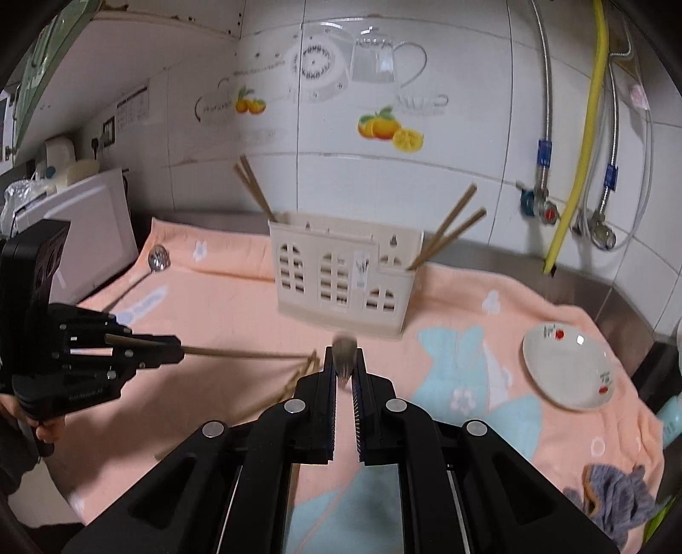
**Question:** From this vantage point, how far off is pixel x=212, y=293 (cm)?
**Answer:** 42.6 centimeters.

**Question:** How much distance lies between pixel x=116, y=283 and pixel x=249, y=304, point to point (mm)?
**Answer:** 361 millimeters or so.

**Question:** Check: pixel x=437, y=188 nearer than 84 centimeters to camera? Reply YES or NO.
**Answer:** YES

